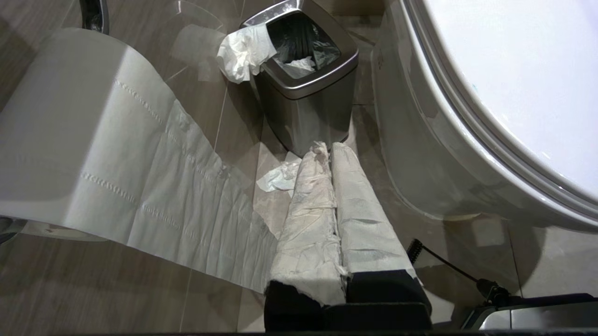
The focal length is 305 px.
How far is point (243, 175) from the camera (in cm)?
71.8
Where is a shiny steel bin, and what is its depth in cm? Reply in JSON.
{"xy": [304, 93], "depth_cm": 55.4}
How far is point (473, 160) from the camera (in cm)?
34.4
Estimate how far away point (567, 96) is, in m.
0.31
